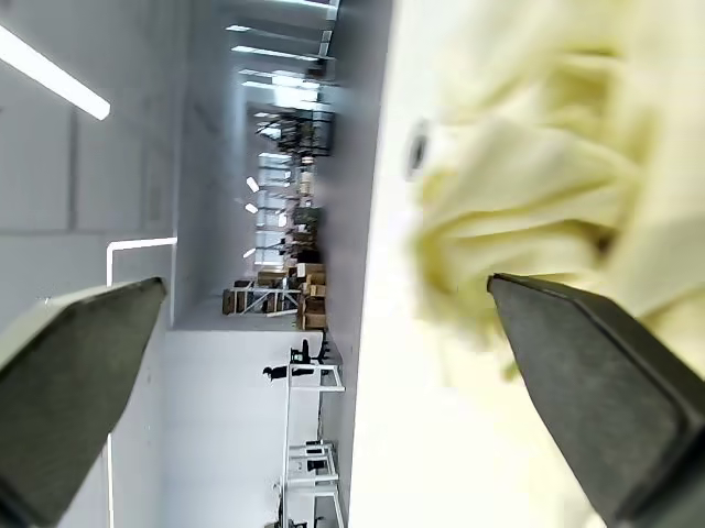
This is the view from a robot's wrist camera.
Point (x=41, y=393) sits 5.6 centimeters from the camera.
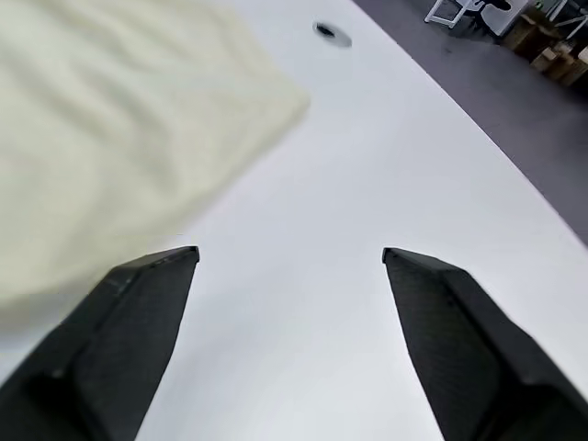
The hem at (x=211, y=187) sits 17.7 centimeters from the camera.
